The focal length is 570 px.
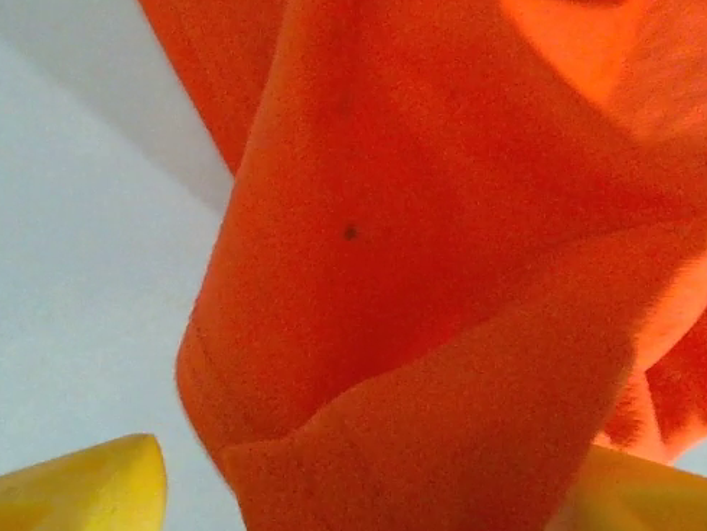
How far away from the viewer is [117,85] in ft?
0.57

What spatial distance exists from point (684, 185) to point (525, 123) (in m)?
0.04

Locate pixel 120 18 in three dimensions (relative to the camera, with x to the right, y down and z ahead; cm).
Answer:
(-7.2, -7.6, 16.8)

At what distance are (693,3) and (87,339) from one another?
7.95 inches

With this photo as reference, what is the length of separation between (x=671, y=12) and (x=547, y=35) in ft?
0.10

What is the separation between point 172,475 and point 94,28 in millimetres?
150

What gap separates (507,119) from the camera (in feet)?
0.47

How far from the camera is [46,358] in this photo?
19.5cm

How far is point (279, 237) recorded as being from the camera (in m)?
0.14

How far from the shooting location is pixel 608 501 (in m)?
0.07

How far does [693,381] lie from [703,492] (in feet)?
0.29

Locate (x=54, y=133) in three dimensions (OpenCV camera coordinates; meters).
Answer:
(-0.098, -0.043, 0.179)

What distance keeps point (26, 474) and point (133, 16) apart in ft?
0.46

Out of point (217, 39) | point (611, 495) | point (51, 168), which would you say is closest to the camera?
point (611, 495)

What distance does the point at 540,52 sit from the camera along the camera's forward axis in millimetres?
138

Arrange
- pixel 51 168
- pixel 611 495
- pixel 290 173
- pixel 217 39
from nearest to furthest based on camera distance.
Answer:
pixel 611 495 < pixel 290 173 < pixel 217 39 < pixel 51 168

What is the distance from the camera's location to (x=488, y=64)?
140 mm

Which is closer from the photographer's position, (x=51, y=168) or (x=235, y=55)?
(x=235, y=55)

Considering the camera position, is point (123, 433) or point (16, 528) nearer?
point (16, 528)

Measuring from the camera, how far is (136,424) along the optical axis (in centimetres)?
19.3

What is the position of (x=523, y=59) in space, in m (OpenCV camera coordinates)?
(0.041, -0.050, 0.138)

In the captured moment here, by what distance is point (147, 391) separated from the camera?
190 mm

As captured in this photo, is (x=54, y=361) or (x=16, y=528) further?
(x=54, y=361)
